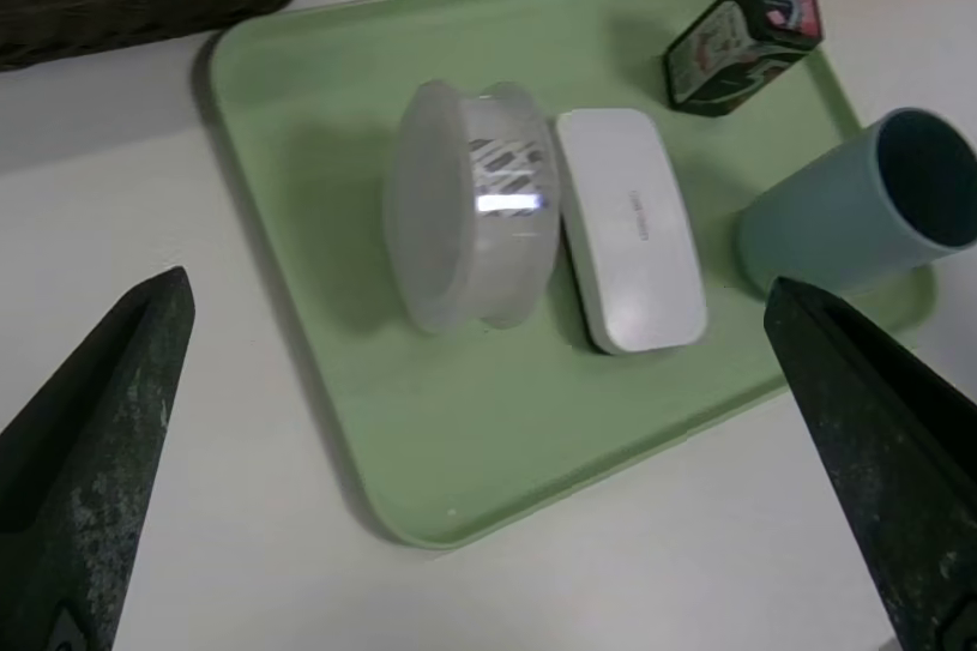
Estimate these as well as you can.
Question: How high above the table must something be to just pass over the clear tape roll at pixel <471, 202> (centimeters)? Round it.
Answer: 10 cm

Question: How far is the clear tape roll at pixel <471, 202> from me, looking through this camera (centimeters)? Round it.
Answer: 29 cm

